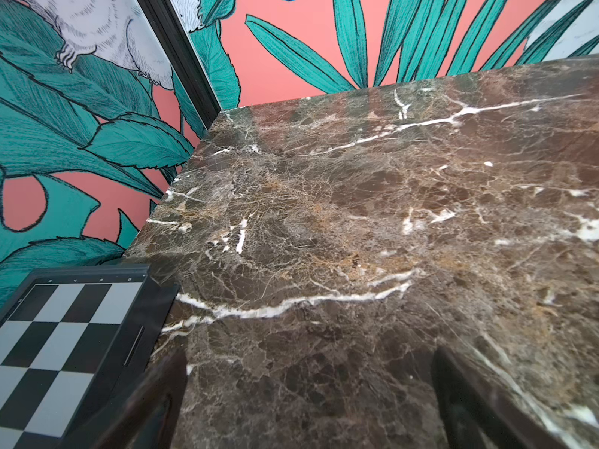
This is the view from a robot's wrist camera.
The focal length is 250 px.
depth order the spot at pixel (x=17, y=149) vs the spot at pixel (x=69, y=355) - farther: The spot at pixel (x=17, y=149).
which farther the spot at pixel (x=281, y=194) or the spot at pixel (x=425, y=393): The spot at pixel (x=281, y=194).
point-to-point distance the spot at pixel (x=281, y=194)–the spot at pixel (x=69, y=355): 19.5 cm.
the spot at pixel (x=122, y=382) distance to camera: 17.0 cm.
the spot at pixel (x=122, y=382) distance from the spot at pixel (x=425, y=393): 18.7 cm.
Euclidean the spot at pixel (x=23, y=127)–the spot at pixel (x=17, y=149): 2.1 cm.
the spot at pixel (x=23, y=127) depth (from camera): 23.2 cm.
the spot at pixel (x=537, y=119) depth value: 23.8 cm.
